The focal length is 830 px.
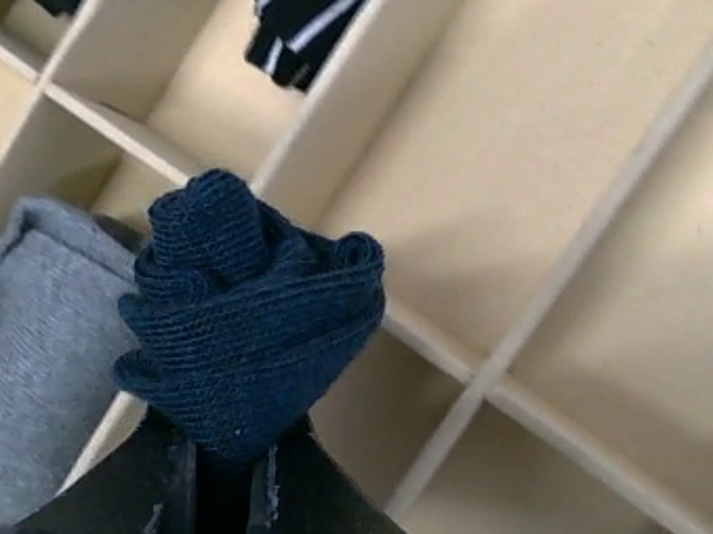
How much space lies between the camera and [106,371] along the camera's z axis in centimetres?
17.4

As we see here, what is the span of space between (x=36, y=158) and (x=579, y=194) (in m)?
0.127

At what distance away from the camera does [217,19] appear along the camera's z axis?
218 millimetres

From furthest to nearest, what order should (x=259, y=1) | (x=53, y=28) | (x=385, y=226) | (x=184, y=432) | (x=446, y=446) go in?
(x=53, y=28) > (x=385, y=226) > (x=259, y=1) > (x=446, y=446) > (x=184, y=432)

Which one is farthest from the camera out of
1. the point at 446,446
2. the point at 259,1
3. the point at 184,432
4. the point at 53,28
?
the point at 53,28

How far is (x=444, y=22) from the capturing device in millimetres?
200

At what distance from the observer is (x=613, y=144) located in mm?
192

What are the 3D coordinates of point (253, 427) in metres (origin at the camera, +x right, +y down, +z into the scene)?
(-0.014, 0.021, 0.106)

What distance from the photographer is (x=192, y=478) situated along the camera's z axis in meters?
0.094

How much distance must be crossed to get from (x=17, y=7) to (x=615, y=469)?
20.2cm

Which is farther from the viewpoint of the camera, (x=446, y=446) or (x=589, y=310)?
(x=589, y=310)

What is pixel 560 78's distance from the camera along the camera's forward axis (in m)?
0.196

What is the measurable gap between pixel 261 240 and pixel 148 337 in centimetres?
2.1

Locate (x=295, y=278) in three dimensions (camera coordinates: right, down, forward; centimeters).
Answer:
(-0.8, 0.2, 11.2)

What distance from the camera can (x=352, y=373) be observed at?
0.668 ft

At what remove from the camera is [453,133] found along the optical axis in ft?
0.659

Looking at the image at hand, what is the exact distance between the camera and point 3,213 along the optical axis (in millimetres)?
192

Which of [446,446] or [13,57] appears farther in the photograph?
[13,57]

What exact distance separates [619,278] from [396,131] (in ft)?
0.204

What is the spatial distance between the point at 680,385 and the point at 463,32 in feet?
0.311

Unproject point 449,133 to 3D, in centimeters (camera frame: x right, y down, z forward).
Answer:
(2.2, -3.2, 20.1)

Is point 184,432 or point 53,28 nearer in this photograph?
point 184,432

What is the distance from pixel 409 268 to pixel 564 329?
0.126 ft
